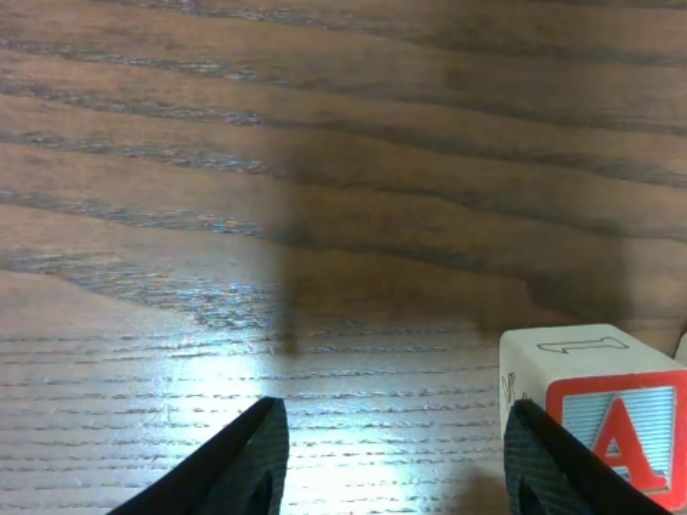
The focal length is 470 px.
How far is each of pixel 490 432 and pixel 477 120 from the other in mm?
78

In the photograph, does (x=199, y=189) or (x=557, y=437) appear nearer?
(x=557, y=437)

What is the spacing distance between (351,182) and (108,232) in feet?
0.185

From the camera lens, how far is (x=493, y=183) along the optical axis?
0.348 ft

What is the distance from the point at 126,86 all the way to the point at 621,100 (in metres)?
0.112

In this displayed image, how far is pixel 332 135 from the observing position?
10.6 centimetres

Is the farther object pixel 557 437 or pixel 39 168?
pixel 39 168

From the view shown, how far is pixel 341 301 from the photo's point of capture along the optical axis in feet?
0.367

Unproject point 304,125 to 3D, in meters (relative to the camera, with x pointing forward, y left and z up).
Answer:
(0.106, 0.008, 0.030)

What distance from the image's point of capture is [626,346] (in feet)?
0.311

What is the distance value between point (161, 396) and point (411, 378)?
61mm

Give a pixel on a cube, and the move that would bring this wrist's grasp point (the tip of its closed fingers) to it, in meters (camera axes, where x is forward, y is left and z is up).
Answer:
[619, 428], offset (-0.013, -0.043, 0.001)

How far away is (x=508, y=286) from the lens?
11.0 cm

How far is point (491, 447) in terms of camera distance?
116mm

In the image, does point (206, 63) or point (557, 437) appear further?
point (206, 63)

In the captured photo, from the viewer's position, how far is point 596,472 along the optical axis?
0.198 feet

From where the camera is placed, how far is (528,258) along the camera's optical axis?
0.108m

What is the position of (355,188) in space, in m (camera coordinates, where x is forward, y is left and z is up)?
(0.108, -0.003, 0.016)
